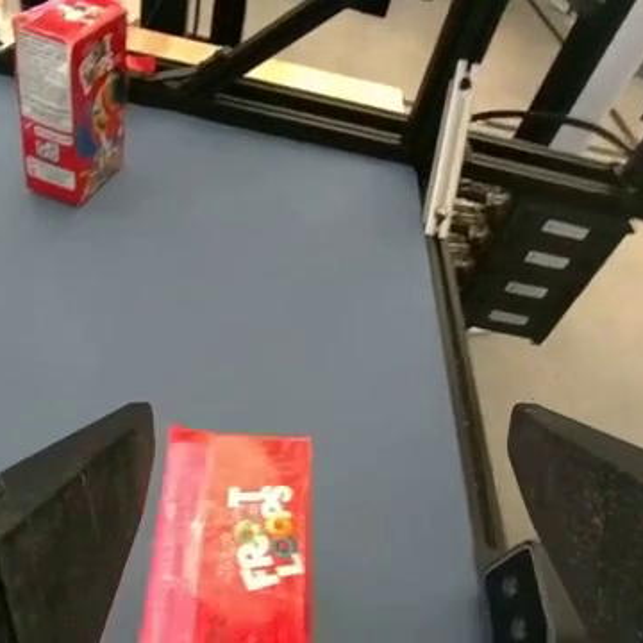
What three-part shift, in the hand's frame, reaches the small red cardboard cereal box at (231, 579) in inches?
Left: 0.9 inches; down: 2.0 inches; forward: 0.6 inches
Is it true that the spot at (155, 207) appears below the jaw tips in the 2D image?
No
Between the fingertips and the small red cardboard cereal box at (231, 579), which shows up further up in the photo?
The fingertips
